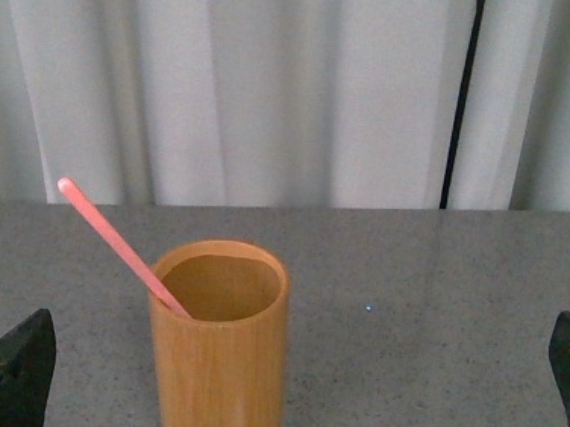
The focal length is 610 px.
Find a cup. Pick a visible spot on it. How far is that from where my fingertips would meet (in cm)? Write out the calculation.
Where the fingertips would meet: at (289, 328), depth ≈ 10.0 cm
Cup: at (219, 359), depth ≈ 31.9 cm
Forward = object depth - fingertip depth = 31.9 - 10.0 = 21.9 cm
Right of the fingertips ≈ -2.0 cm
Down from the fingertips ≈ 6.6 cm
Straight-line distance = √(forward² + right² + down²) = √(21.9² + (-2.0)² + 6.6²) = 23.0 cm
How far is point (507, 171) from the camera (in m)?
0.628
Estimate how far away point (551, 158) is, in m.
0.639
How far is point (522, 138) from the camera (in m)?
0.612
